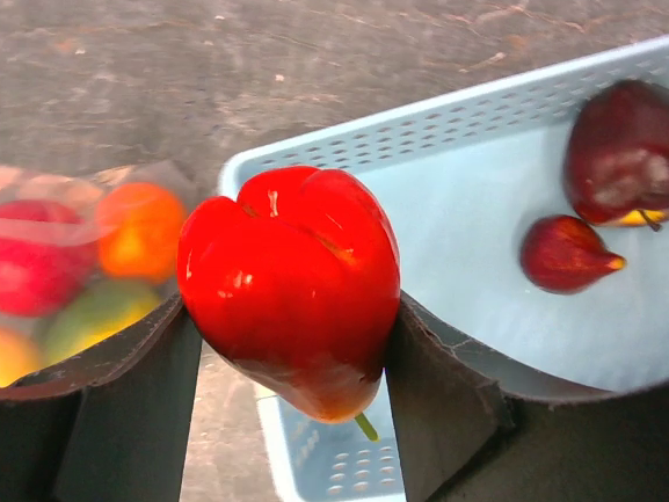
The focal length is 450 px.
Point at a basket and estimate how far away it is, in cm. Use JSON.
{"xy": [462, 165], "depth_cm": 32.8}
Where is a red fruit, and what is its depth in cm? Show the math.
Position in the image: (565, 257)
Edge pixels: (532, 227), (592, 283)
Apparent size = √((592 − 532)² + (283 − 227)²) = 82 px
True size ≈ 4.7 cm
Distance = focal length × true size / apparent size = 450 × 4.7 / 82 = 25.8 cm
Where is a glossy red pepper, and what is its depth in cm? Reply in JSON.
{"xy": [289, 277], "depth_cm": 9.6}
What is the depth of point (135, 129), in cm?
38.6
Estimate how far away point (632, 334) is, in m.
0.29
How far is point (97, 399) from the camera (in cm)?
6.8
